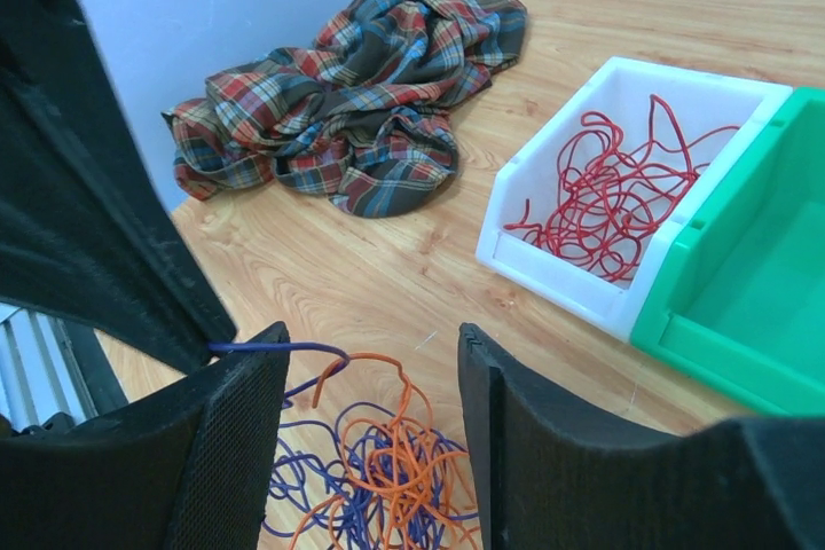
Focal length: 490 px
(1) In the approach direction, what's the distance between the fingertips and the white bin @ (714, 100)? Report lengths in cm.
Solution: 21.8cm along the approach axis.
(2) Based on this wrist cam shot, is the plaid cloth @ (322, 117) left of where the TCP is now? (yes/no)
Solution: Yes
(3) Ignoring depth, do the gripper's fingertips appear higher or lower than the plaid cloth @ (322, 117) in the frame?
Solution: The gripper's fingertips are lower in the frame.
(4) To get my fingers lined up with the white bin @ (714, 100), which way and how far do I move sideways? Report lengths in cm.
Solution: For the white bin @ (714, 100): 21.9cm to the right.
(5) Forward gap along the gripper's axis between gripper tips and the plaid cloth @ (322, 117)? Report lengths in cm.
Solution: The plaid cloth @ (322, 117) is 34.5cm ahead.
